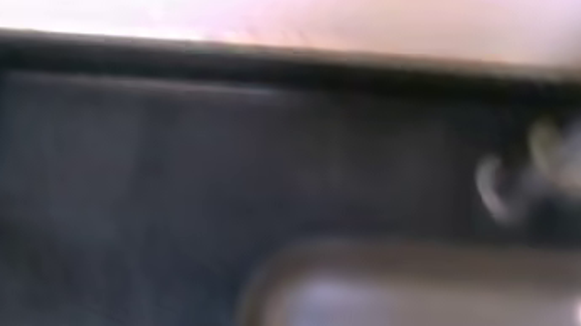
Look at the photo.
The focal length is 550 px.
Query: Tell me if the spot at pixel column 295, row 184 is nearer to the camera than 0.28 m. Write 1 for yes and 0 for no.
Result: 0
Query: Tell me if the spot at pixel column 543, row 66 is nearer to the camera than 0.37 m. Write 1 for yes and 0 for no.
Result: 0
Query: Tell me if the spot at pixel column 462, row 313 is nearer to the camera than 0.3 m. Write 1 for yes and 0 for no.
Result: 0
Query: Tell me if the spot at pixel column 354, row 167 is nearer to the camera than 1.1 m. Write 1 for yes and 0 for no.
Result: 1
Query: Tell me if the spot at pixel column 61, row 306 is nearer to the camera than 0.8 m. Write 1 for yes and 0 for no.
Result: 1
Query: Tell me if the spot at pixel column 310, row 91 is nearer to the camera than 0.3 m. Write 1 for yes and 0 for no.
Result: 0
